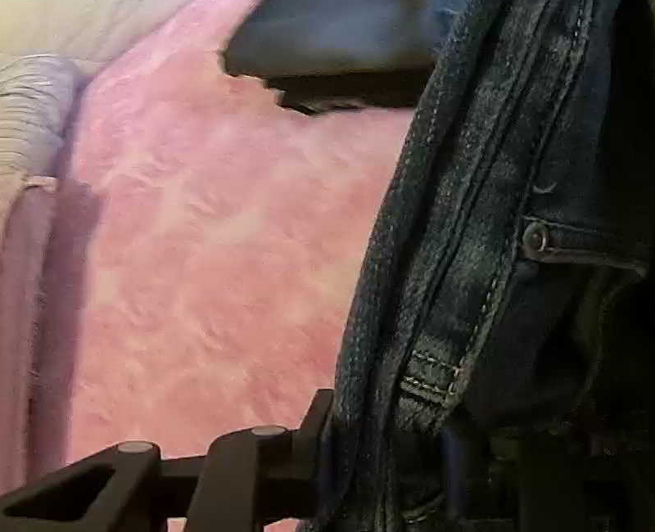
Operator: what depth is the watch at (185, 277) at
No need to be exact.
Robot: No watch in this image
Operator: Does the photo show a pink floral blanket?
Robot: Yes
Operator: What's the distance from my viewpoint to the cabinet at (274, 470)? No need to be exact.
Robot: No cabinet in view
